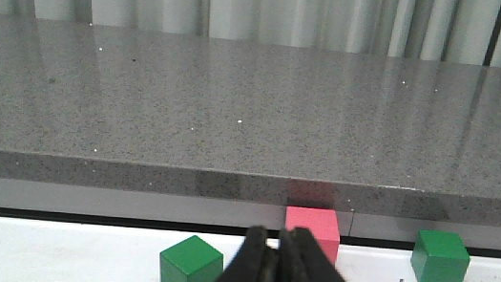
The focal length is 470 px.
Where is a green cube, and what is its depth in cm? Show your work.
Pixel: (441, 257)
Edge pixels: (411, 257), (468, 263)
Size in pixels = sqrt((468 - 411)^2 + (263 - 257)^2) = 57 px
True size: about 6.7 cm
Depth = focal length * true size / size in pixels = 470 * 6.7 / 57 = 55.2 cm
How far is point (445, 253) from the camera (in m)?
0.536
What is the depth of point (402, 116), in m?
0.778
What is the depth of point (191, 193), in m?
0.578
